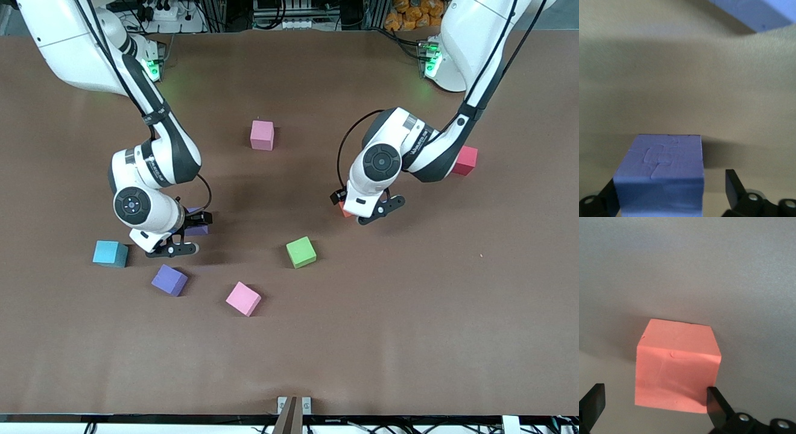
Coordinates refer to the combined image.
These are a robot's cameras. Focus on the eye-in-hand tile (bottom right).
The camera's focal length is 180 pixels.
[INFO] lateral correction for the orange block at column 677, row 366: Right.
